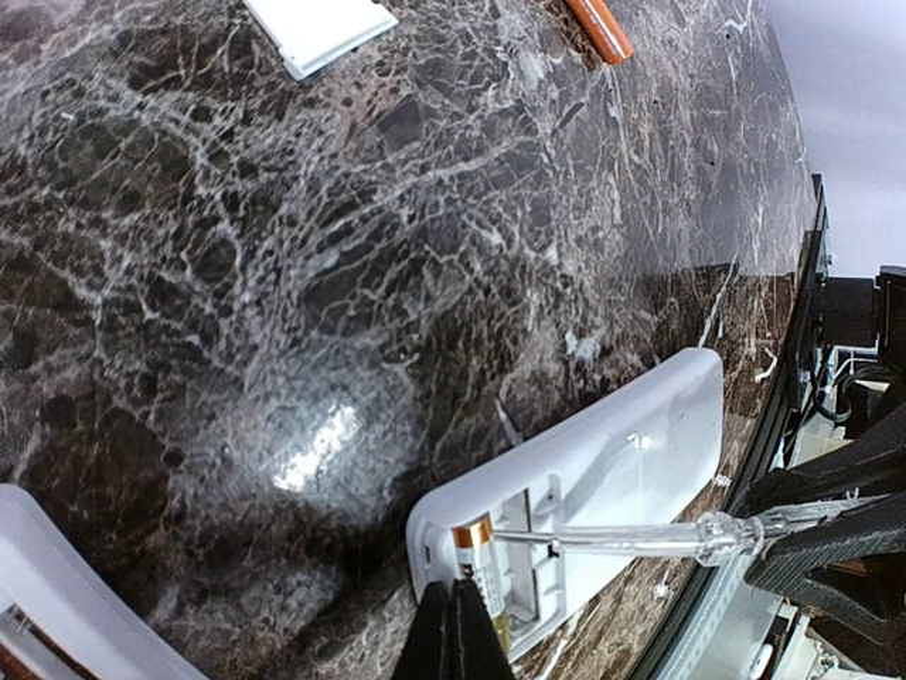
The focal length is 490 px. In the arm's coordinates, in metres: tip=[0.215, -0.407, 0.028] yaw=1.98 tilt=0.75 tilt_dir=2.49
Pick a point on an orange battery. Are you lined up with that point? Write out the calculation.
Orange battery: pixel (599, 31)
Going straight down, the gripper lands at: (414, 573)
Gap right in the picture ≈ 0.065 m
Gap up in the picture ≈ 0.146 m
Picture right, in the arm's axes = (cos(yaw), sin(yaw)) = (cos(1.98), sin(1.98)) = (-0.398, 0.917)
Picture up, in the arm's axes = (-sin(yaw), cos(yaw)) = (-0.917, -0.398)
Move = gap right × picture right + gap up × picture up = 0.065 × (-0.398, 0.917) + 0.146 × (-0.917, -0.398) = (-0.160, 0.001) m
Goal = tip + move = (0.215, -0.407) + (-0.160, 0.001) = (0.055, -0.406) m
Length of the move = √((-0.160)² + 0.001²) = 0.160 m
Lined up (within 0.02 m)? 0.160 ≥ 0.02, so no
